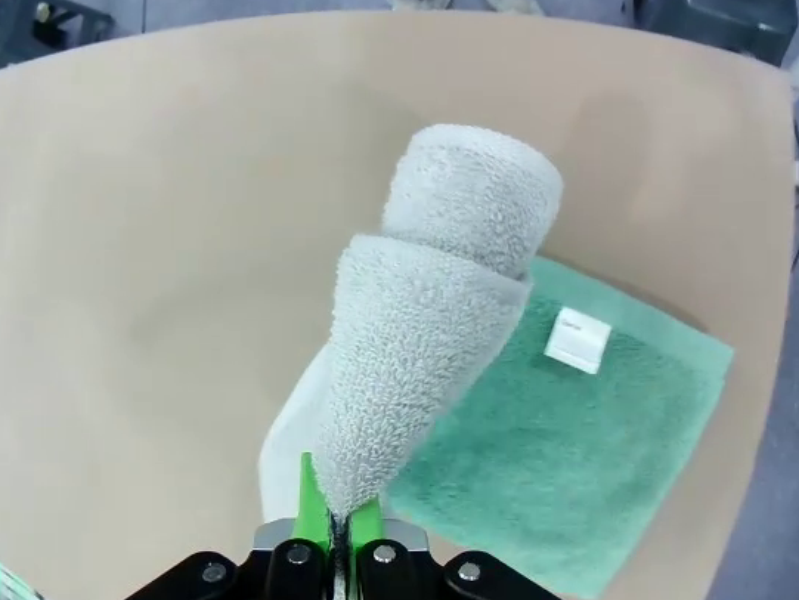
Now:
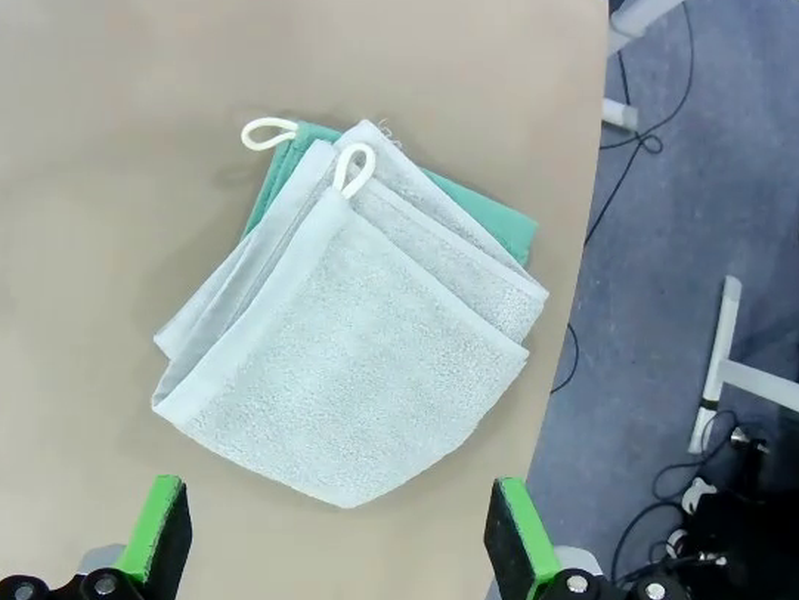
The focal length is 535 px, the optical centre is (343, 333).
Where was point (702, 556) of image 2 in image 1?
out of view
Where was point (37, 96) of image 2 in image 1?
[210, 206]
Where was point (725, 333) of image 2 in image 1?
out of view
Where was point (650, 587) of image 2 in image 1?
on the gripper
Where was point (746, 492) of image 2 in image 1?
out of view
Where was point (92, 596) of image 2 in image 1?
on the gripper
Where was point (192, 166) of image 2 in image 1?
hidden
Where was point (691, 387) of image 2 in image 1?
out of view
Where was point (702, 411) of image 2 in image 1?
out of view
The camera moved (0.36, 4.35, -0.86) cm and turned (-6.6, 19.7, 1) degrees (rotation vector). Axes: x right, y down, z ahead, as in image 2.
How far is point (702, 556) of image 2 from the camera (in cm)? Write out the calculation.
Match in image 1: out of view, so can't triangulate
Estimated depth ≈ 115.0 cm
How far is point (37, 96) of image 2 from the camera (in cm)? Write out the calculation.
Match in image 1: (210, 206)
Lens distortion: too large to triangulate
Estimated depth ≈ 33.2 cm
